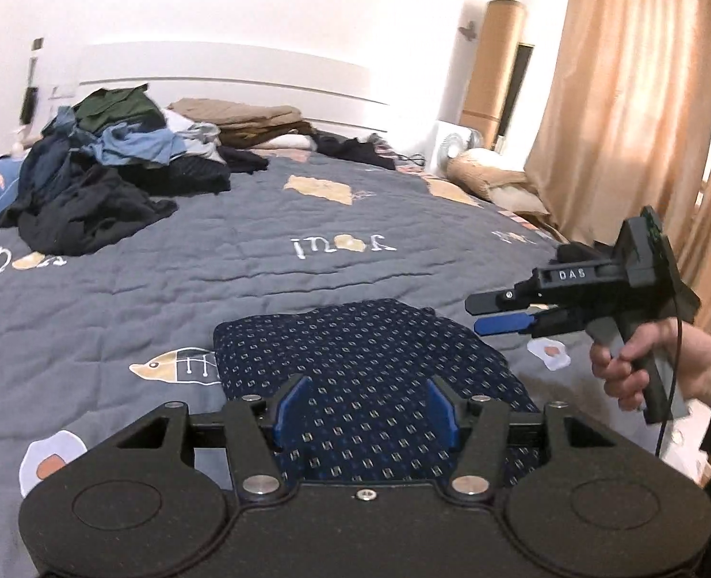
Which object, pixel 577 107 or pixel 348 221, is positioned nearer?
pixel 348 221

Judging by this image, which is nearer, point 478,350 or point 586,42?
point 478,350

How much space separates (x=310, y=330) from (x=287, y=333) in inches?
0.84

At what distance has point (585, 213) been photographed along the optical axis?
1478 mm

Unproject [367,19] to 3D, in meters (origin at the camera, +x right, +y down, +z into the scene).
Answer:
(0.052, -1.494, 1.577)

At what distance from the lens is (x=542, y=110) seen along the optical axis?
1.62m

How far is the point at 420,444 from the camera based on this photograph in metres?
0.21

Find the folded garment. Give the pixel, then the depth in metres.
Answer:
(357, 358), 0.292 metres

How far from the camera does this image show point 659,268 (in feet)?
0.67

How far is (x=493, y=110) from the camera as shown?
1.84 m

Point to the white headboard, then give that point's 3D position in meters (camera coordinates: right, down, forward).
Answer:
(238, 71), at (-0.572, -1.046, 1.434)

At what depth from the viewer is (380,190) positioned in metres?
1.07

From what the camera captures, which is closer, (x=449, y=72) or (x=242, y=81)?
(x=242, y=81)

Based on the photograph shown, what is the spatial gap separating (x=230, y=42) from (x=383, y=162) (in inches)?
38.72

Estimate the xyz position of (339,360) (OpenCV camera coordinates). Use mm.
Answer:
(-13, 57, 285)

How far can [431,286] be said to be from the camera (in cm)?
56.6

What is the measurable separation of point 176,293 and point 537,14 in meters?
2.40

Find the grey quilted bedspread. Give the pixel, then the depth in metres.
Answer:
(214, 267), 0.471 metres

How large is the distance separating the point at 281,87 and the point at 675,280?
1808 millimetres

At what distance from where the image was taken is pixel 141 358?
29.2cm
